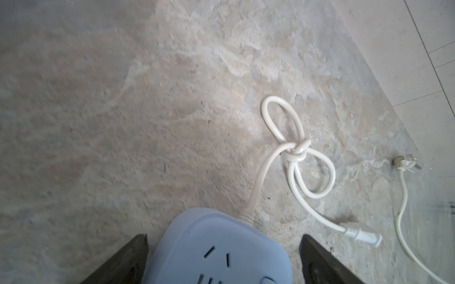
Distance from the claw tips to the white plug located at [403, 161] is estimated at forty-three centimetres.
